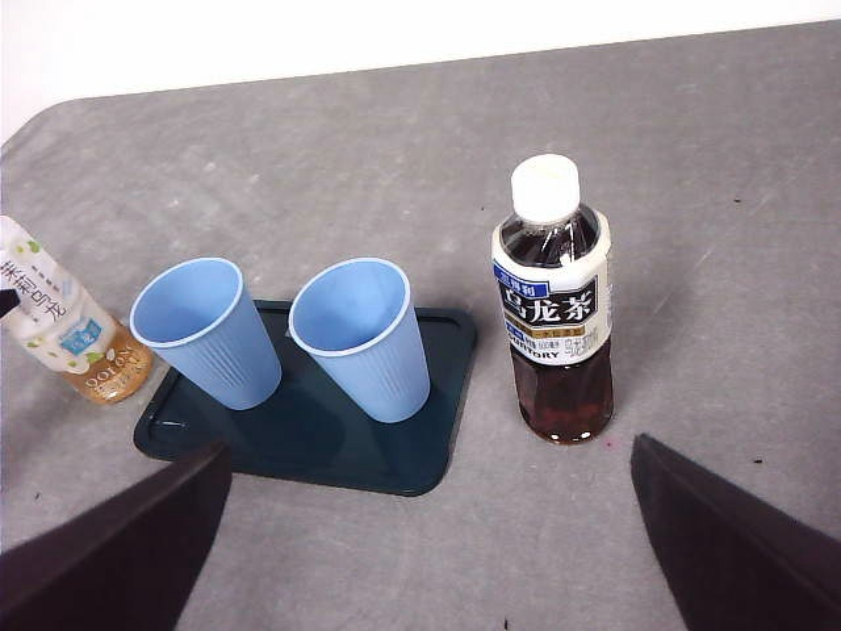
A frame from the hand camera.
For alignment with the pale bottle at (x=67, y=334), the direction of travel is left.
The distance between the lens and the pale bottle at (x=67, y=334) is 44.8 centimeters.
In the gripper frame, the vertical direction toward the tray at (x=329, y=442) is down.
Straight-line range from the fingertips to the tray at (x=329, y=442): 33.3 centimeters.
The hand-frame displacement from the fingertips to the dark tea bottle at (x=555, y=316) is 6.1 centimeters to the right, 3.6 centimeters down and 17.1 centimeters forward.
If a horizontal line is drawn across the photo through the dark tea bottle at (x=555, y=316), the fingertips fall below it.
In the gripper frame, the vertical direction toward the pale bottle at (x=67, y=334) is down.
